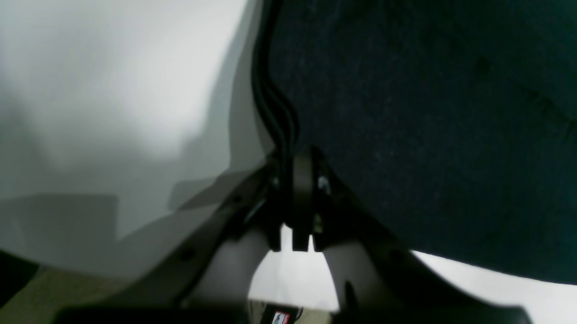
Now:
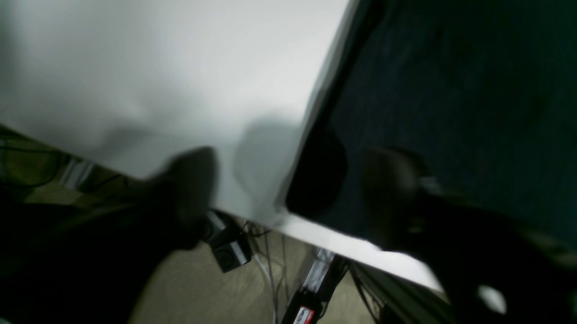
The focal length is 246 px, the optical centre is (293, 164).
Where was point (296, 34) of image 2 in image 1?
[191, 40]
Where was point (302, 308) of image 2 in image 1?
[276, 314]
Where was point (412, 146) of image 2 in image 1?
[346, 167]
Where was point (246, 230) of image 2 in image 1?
hidden
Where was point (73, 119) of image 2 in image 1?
out of view
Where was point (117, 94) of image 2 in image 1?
out of view
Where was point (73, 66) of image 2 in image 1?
out of view
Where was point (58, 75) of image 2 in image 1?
out of view
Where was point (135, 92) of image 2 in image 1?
out of view
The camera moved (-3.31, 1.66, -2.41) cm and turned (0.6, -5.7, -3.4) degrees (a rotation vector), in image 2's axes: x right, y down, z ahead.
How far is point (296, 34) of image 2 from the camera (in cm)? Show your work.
Match in image 1: (191, 40)
Lens distortion: small
With the camera's turn undone = (191, 40) rotated by (-0.6, 5.7, 3.4) degrees = (226, 42)
Disparity in x = 226 − 296 = -70 px
Pixels from centre = 226 − 293 = -67 px
Depth = (focal length × move right − pixels from centre × move ahead) / disparity = (246 × (-3.31) − (-67) × (-2.41)) / (-70) = (-814.26 − 161.47) / (-70) = -975.73 / (-70) = 13.9 cm
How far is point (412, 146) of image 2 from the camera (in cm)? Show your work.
Match in image 1: (346, 167)
Lens distortion: small
With the camera's turn undone = (346, 167) rotated by (-0.6, 5.7, 3.4) degrees = (372, 174)
Disparity in x = 372 − 412 = -40 px
Pixels from centre = 372 − 293 = 79 px
Depth = (focal length × move right − pixels from centre × move ahead) / disparity = (246 × (-3.31) − 79 × (-2.41)) / (-40) = (-814.26 − (-190.39)) / (-40) = -623.87 / (-40) = 15.6 cm
